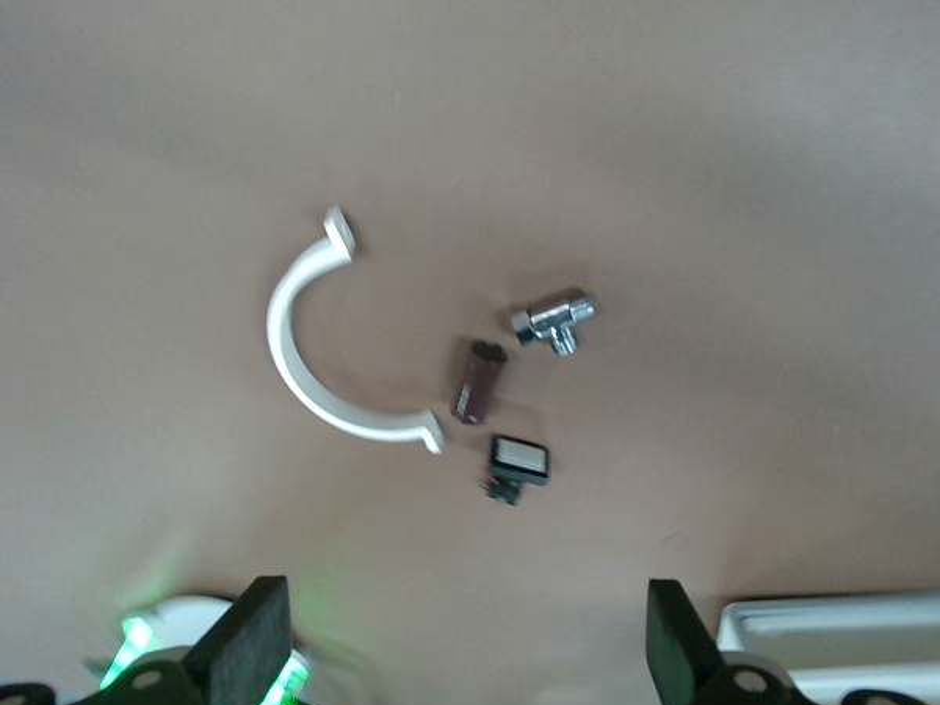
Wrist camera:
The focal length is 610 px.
Operator: whats the distance gripper tips -> the metal fitting near <552, 320>
1. 60.2 cm
2. 7.0 cm
3. 14.3 cm
4. 29.3 cm
Robot: 4
